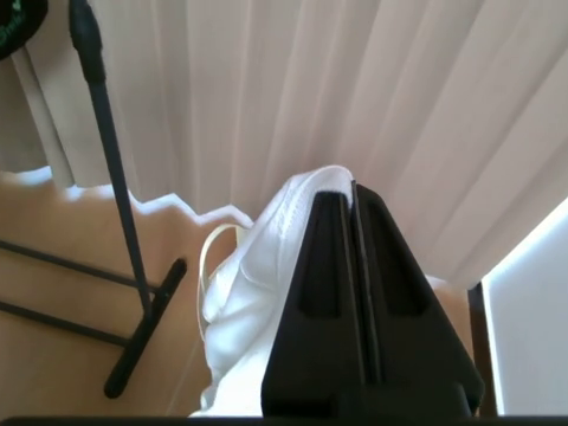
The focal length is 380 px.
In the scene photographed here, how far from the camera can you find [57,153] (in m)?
1.186

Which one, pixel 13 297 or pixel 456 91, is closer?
pixel 456 91

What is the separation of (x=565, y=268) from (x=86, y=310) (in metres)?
1.247

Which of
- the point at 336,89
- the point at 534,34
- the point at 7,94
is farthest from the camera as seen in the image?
the point at 7,94

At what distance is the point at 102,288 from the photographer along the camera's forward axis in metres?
1.120

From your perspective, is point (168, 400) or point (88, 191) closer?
point (168, 400)

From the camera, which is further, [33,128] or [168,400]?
[33,128]

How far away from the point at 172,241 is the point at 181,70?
0.549m

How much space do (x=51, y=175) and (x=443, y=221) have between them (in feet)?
4.288

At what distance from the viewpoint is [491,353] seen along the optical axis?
3.442 feet

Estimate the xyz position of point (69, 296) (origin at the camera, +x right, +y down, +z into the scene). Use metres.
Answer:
(-0.588, 0.231, 1.090)

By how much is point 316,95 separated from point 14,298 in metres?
0.962

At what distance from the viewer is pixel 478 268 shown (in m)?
1.189

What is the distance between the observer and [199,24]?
33.56 inches

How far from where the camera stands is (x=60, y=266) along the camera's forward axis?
114.4 centimetres

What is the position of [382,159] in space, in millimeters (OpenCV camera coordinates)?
(271, -146, 1014)

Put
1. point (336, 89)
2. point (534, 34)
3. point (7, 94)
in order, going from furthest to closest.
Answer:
point (7, 94) > point (336, 89) > point (534, 34)

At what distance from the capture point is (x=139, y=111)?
1.075 meters

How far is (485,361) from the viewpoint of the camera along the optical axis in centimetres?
106.7

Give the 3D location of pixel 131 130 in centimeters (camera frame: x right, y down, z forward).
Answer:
(-42.6, -23.2, 111.0)

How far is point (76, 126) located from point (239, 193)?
0.505 meters

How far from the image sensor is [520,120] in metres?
0.822

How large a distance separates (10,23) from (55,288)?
674 mm
